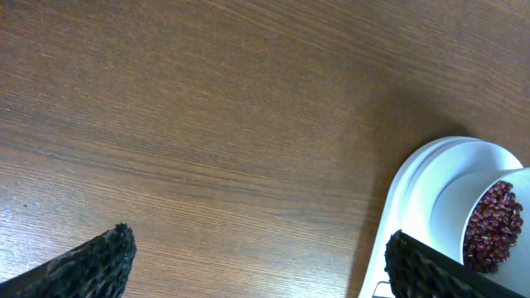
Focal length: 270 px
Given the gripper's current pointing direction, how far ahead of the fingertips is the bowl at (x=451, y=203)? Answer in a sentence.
Measured along the approach axis, the fingertips are short of the bowl at (x=451, y=203) by 11.6 centimetres.

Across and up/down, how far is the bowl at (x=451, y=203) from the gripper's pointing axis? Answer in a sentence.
The alignment correction needed for the bowl at (x=451, y=203) in the gripper frame is 16.1 centimetres to the right and 7.1 centimetres down.

